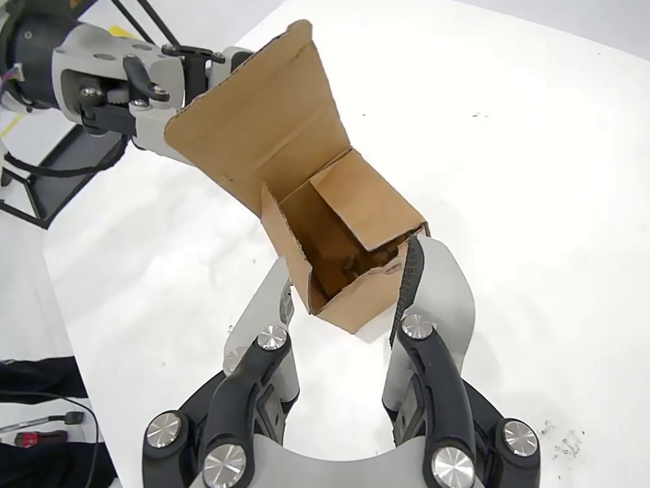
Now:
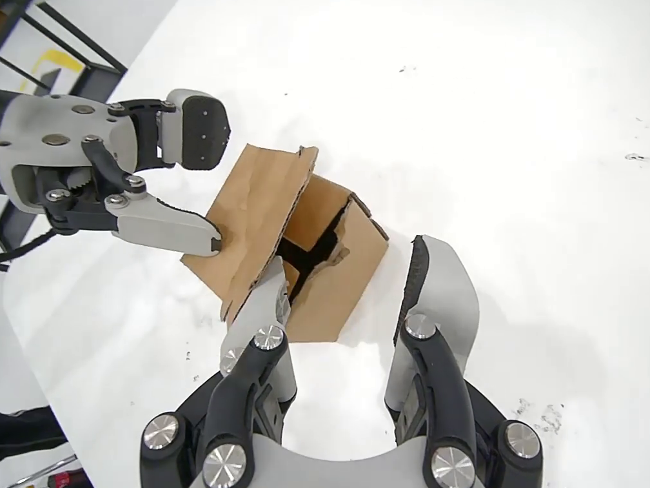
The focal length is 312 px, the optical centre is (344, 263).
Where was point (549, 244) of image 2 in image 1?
[587, 288]
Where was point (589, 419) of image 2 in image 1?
[604, 449]
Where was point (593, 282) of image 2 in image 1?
[623, 328]
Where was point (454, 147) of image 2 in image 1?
[513, 189]
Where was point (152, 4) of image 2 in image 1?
[223, 5]
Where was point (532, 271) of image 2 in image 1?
[570, 309]
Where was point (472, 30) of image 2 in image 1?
[543, 93]
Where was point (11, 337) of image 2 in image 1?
[11, 286]
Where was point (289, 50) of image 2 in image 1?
[374, 76]
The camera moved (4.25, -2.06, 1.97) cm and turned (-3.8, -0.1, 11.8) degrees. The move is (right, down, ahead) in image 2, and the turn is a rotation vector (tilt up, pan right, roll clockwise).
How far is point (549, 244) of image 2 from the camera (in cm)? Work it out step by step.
Same point in image 1: (587, 288)
Lens distortion: too large to triangulate
Depth by eye ≈ 18.4 cm
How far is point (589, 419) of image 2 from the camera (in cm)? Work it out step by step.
Same point in image 1: (604, 449)
Lens distortion: too large to triangulate
Depth by eye ≈ 15.8 cm
